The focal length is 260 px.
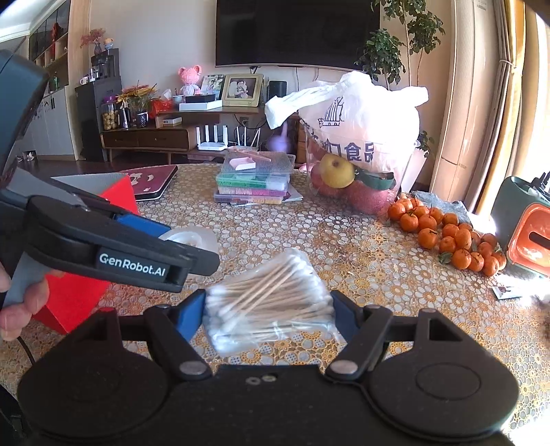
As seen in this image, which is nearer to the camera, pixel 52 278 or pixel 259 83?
pixel 52 278

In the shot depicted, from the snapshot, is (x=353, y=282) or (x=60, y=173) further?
(x=60, y=173)

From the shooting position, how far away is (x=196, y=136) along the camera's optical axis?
183.3 centimetres

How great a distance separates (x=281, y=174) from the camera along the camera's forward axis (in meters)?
0.47

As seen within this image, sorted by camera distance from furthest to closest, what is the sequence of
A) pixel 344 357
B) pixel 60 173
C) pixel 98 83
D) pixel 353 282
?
1. pixel 60 173
2. pixel 98 83
3. pixel 353 282
4. pixel 344 357

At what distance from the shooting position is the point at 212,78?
5.867 feet

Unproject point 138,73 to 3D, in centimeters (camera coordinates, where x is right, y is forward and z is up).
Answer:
(-130.5, 191.9, 159.2)

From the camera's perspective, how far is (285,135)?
1.61 meters

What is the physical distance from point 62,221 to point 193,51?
7.486 ft

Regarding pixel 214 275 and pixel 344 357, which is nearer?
pixel 344 357

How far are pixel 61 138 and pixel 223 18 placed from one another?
2543 mm

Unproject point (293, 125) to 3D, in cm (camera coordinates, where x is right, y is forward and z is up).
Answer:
(15.5, 158.8, 72.4)

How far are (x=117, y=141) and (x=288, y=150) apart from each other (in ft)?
5.46

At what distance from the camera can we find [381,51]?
1.08 metres

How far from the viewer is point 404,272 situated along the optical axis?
32.6 centimetres

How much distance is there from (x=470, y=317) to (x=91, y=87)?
2957 mm

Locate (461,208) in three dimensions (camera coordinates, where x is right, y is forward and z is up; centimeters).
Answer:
(45.2, 48.0, 6.2)

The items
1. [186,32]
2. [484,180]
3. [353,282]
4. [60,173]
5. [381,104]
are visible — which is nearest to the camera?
[353,282]

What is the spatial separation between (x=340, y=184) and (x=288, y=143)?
131.7 cm

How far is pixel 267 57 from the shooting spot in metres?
1.53

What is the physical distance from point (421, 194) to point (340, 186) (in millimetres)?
255

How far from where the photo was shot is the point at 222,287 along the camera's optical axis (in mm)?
136

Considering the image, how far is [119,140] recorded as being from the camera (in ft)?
6.60
